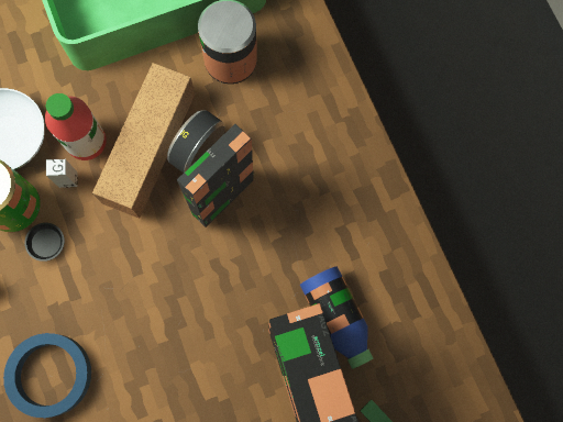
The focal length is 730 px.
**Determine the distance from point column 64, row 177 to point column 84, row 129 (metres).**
about 0.076 meters

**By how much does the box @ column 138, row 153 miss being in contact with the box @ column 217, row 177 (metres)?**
about 0.063 meters

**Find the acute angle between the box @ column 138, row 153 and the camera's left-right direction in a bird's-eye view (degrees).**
about 69 degrees

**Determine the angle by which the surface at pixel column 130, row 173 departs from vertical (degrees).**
about 90 degrees

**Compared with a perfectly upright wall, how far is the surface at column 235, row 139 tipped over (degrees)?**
about 90 degrees

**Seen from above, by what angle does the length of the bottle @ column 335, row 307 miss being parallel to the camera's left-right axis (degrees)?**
about 64 degrees

